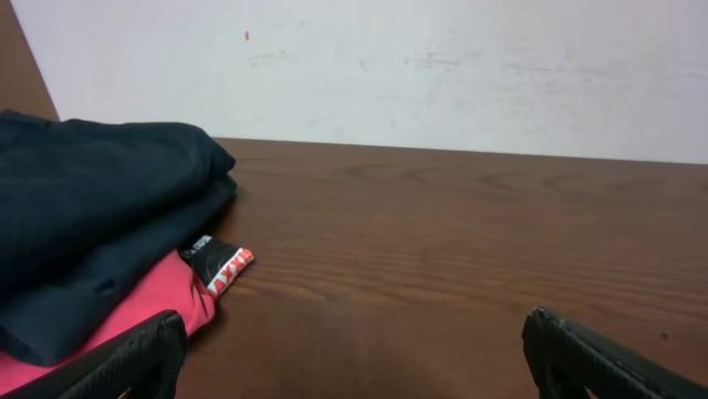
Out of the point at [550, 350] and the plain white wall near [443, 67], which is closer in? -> The point at [550, 350] is closer to the camera.
